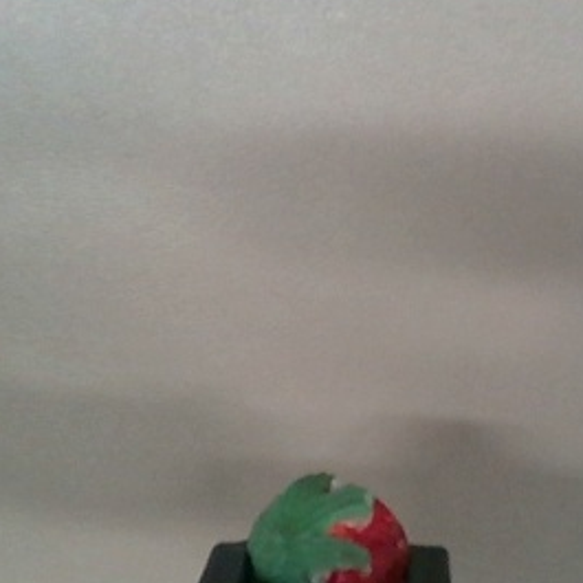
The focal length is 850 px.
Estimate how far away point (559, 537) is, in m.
0.212
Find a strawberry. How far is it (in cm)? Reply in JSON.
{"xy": [328, 548], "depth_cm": 14.7}
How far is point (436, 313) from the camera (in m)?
0.196
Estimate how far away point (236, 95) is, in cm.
18.4
